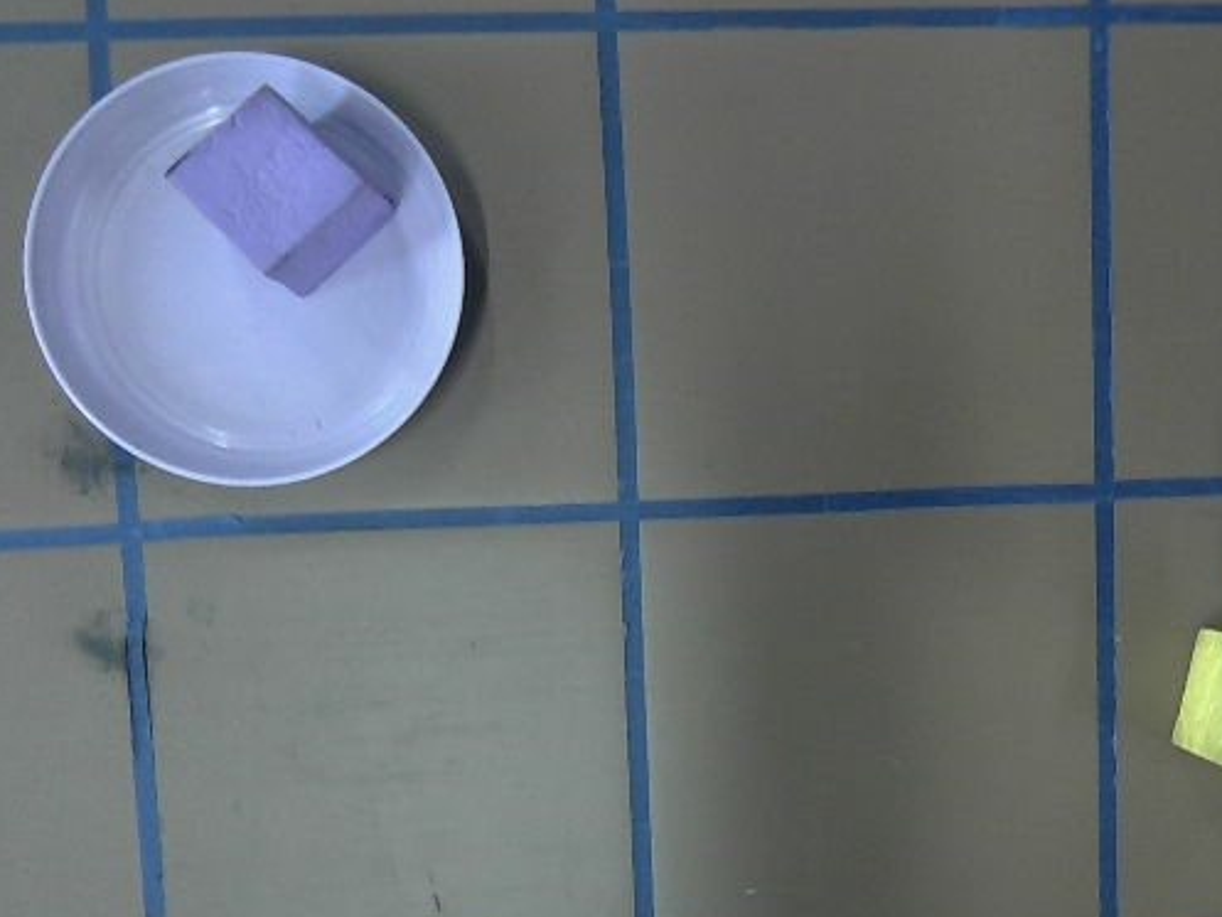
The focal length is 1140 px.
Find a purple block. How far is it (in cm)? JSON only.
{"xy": [271, 185], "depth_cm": 48.7}
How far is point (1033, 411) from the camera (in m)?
0.571
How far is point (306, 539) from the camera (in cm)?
55.4
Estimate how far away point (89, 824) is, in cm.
55.4
